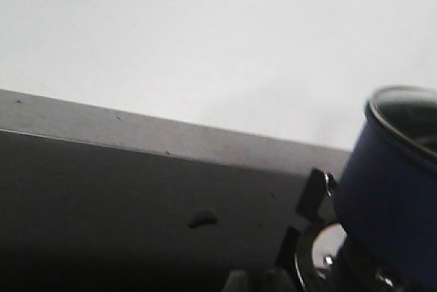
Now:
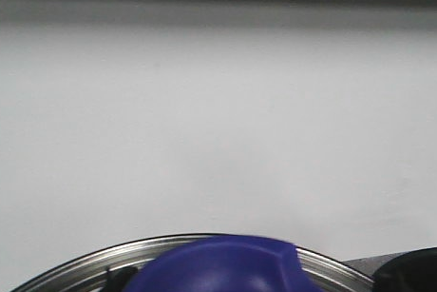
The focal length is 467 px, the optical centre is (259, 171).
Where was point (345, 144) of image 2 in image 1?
[377, 34]
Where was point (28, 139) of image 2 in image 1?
out of view
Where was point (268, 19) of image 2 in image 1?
out of view
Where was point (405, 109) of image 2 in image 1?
[436, 17]
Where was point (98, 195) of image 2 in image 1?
[166, 13]
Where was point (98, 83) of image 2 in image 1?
out of view
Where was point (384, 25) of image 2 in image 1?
out of view
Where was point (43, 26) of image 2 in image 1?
out of view
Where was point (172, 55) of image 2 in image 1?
out of view
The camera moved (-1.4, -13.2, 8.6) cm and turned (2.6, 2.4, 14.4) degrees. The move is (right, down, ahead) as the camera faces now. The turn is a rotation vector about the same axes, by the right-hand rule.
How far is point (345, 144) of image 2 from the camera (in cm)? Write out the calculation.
In image 1: (377, 34)
Lens distortion: small
With the camera's turn undone = (377, 34) rotated by (-2.6, -2.4, -14.4) degrees = (321, 36)
Shift in y = 36 - 144 = -108 px
Pixels from centre = 36 - 171 = -135 px
Depth = (focal length * move down - pixels from centre * move ahead) / shift = (467 * (-13.2) - (-135) * 8.6) / (-108) = (-6164.4 - (-1161)) / (-108) = -5003.4 / (-108) = 46.3 cm
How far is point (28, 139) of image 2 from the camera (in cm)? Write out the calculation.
In image 1: out of view, so can't triangulate
Depth ~ 36.9 cm
